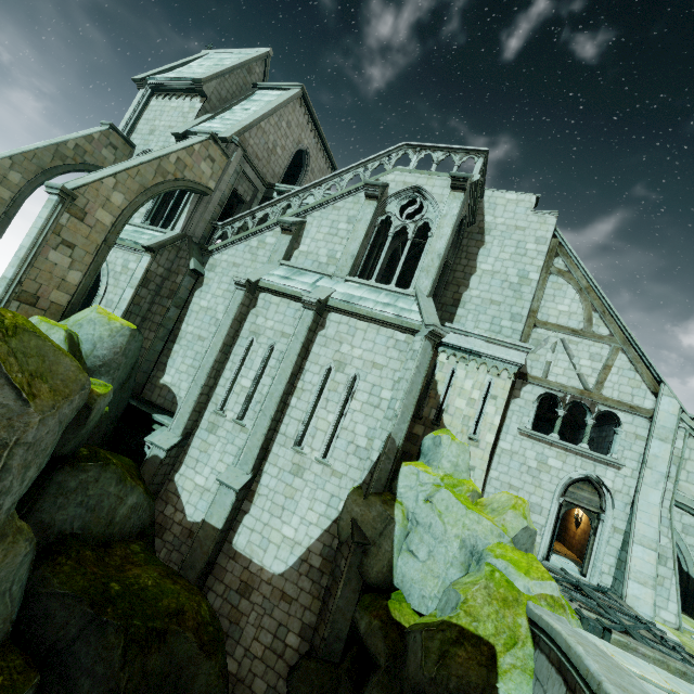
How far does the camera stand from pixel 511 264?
14.8 m

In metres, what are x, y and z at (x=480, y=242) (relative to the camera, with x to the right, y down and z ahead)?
(5.96, -4.66, 15.45)

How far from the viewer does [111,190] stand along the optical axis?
12.6 metres

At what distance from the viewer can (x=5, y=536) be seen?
6195mm

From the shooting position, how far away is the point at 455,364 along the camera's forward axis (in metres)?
13.9

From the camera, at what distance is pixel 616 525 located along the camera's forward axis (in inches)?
467

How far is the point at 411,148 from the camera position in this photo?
14648 millimetres

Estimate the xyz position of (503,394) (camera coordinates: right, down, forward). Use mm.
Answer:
(5934, 1786, 13141)

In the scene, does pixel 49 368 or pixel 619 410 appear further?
pixel 619 410

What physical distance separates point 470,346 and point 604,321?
5.37 metres

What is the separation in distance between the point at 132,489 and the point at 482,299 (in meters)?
14.3

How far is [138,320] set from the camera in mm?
15148

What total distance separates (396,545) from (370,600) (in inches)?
58.3

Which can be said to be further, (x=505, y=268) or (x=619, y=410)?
(x=505, y=268)

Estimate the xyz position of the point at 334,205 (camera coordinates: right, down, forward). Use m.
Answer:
(-0.54, -6.16, 15.10)

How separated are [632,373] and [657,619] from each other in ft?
25.8

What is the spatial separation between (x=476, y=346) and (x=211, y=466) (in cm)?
1078

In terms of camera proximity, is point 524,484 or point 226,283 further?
point 226,283

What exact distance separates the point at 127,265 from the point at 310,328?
9.93m

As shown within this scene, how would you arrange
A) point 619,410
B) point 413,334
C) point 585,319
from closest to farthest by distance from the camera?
point 413,334 → point 619,410 → point 585,319

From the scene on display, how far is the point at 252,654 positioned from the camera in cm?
966

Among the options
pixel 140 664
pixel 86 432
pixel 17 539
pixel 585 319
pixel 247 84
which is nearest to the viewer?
pixel 17 539

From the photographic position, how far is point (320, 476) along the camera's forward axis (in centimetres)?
1101
